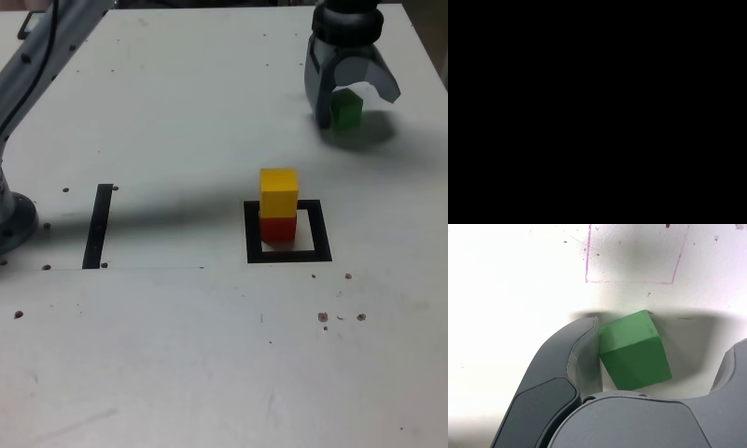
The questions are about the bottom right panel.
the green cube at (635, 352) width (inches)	1.6
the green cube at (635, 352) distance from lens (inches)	4.7
